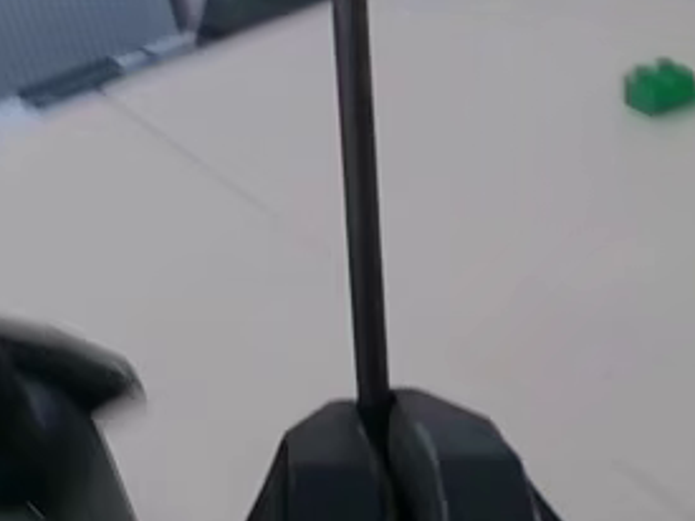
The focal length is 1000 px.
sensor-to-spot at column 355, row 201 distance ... 10 centimeters
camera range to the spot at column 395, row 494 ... 8 centimeters
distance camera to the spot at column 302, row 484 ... 7 centimeters
